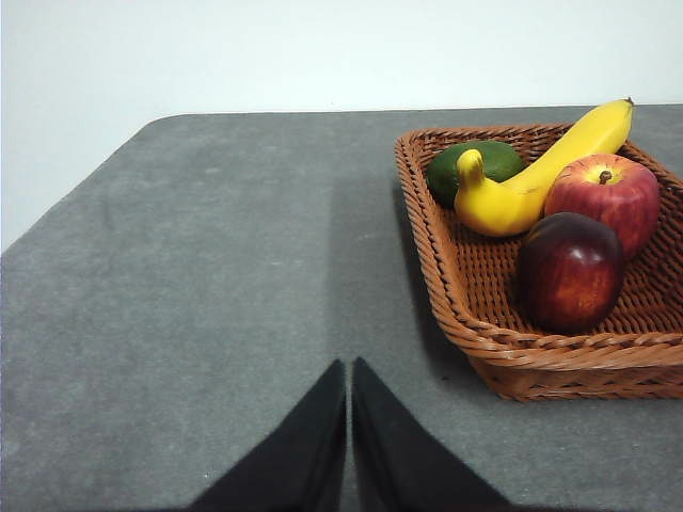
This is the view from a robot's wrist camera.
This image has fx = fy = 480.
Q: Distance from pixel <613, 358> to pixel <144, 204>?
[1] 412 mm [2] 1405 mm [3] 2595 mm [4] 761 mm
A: [1] 412 mm
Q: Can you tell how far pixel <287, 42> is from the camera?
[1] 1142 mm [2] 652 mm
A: [2] 652 mm
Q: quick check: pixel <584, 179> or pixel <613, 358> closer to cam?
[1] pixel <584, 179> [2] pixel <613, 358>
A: [2] pixel <613, 358>
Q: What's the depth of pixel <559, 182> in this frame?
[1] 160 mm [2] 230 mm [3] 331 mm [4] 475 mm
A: [3] 331 mm
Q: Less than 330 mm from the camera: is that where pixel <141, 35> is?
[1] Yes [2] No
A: [2] No
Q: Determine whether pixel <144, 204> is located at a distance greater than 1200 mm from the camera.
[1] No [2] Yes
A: [1] No
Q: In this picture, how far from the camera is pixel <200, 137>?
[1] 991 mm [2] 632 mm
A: [2] 632 mm
